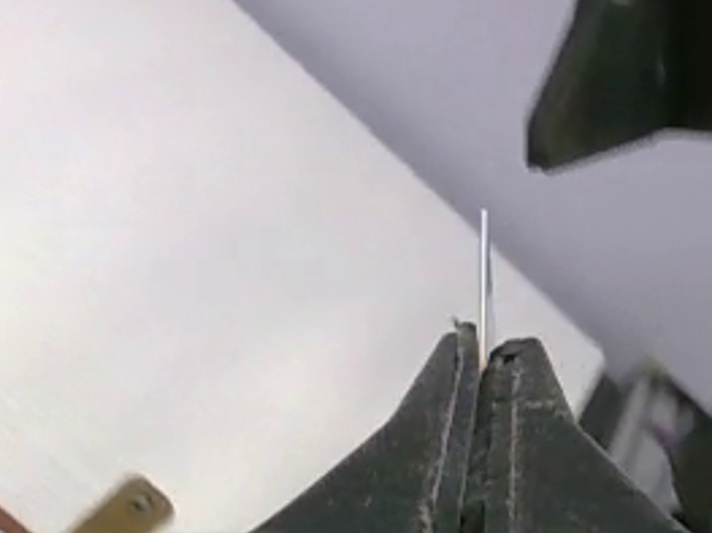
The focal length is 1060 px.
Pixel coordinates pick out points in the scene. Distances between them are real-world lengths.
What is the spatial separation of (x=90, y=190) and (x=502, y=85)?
1.220ft

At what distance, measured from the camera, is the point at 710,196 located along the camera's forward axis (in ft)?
2.57

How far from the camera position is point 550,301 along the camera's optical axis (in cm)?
85.2

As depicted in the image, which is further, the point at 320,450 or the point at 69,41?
the point at 69,41

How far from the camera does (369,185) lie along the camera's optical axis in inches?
30.61

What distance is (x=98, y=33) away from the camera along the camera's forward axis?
0.69 metres

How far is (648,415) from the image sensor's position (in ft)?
2.57

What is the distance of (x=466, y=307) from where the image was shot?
2.411 feet

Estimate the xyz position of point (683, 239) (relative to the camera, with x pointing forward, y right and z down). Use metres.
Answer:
(0.802, 0.256, -0.021)

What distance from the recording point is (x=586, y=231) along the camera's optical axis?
0.83m

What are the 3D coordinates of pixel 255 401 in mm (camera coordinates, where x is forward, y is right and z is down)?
(529, -46, 65)

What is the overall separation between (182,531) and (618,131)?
26.2 cm

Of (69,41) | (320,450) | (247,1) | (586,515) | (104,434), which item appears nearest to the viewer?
(586,515)

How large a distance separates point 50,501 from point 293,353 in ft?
0.59

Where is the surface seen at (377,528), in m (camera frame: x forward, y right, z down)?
(0.083, 0.002, 0.020)

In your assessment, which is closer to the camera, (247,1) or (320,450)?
(320,450)

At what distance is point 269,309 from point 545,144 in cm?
36.1

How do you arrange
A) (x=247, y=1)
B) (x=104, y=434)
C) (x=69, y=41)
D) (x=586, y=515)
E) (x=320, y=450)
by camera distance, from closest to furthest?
(x=586, y=515) → (x=104, y=434) → (x=320, y=450) → (x=69, y=41) → (x=247, y=1)

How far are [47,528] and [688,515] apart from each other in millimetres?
304

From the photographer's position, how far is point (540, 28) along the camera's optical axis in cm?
80.3

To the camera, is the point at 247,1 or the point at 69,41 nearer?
the point at 69,41

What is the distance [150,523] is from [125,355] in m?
0.12

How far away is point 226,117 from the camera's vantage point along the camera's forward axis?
713 millimetres
